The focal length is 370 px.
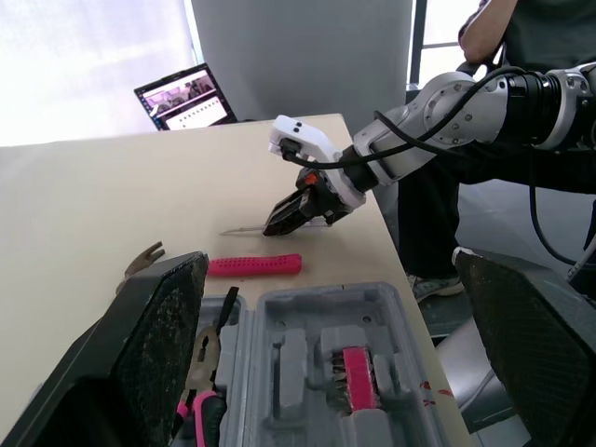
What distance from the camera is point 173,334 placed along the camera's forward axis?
76mm

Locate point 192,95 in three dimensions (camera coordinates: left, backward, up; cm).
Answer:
(30.3, -99.8, 35.7)

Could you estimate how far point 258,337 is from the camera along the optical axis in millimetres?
275

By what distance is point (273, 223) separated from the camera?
0.391 metres

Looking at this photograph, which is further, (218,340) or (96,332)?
(218,340)

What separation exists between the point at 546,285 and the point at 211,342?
0.249 m

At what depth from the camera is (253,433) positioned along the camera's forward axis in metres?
0.218

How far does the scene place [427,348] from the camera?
0.275 meters

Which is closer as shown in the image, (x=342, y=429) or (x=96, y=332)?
(x=96, y=332)

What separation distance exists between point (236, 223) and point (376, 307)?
0.202 metres

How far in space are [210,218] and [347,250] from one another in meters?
0.174

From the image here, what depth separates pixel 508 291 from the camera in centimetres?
7.9

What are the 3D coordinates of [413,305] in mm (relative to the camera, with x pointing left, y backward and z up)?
(-92, -308, -67)

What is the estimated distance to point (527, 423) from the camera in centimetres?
7.4

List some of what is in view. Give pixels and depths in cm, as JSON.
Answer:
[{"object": "person", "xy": [522, 27], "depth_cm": 101.0}, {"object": "laptop", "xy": [182, 94], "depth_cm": 97.5}]

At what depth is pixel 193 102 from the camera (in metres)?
0.995

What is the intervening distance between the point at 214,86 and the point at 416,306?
3.111 feet
